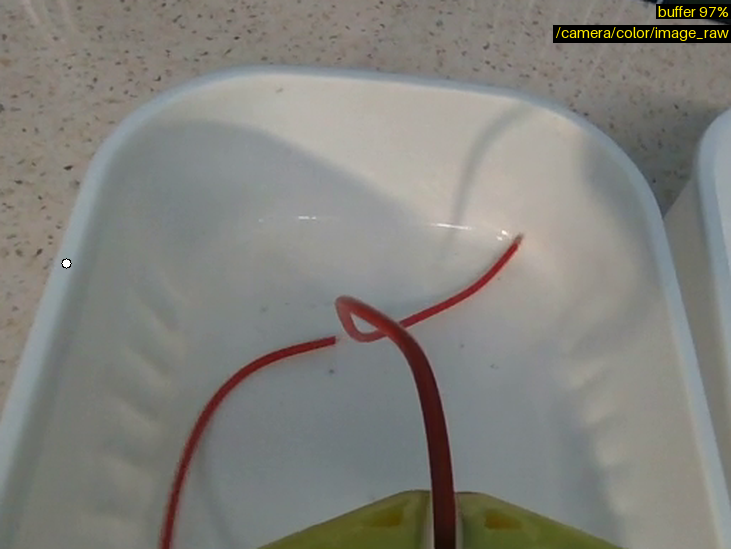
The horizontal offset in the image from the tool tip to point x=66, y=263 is 9 centimetres left.
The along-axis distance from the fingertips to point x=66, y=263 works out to 6 centimetres.
